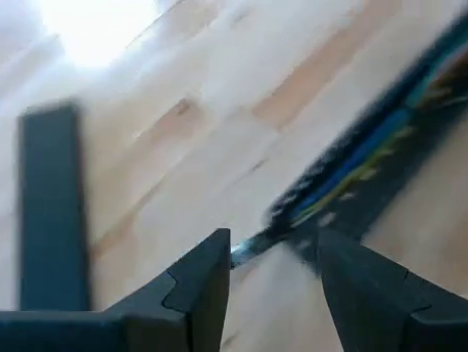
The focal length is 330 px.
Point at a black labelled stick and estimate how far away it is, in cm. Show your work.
Location: (53, 259)
Endpoints: (20, 208), (85, 207)
Size in pixels = √((85 − 20)² + (208 − 207)²) = 65 px
Real size ≈ 5.1 cm
Depth = focal length × real size / size in pixels = 330 × 5.1 / 65 = 25.9 cm
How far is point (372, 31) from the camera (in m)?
0.309
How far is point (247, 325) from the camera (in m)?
0.218
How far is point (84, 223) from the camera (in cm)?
25.2
